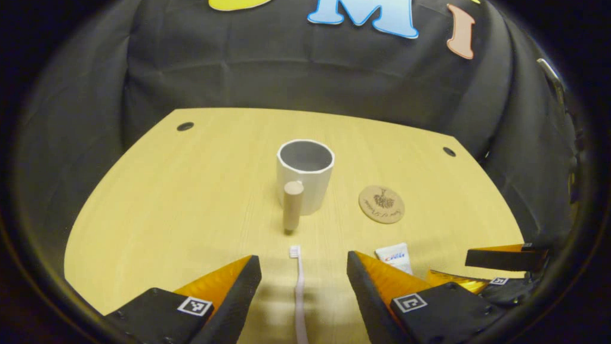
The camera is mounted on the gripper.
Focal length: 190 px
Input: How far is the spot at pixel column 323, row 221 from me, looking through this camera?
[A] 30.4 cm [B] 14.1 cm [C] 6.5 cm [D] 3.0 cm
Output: [A]
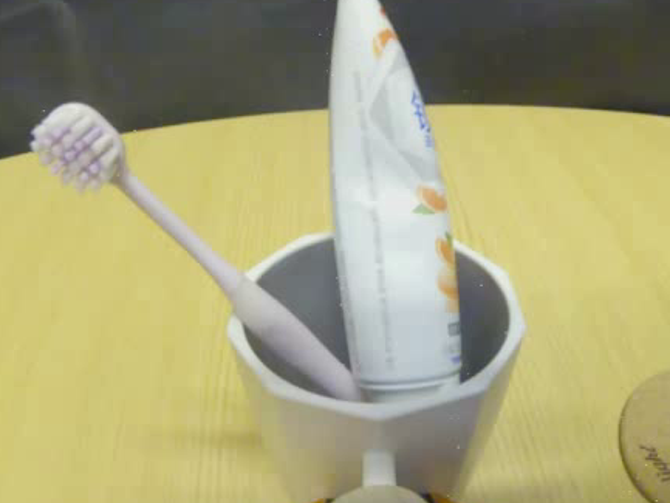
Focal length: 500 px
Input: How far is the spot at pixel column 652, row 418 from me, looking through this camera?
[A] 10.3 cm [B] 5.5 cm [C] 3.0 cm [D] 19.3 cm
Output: [D]
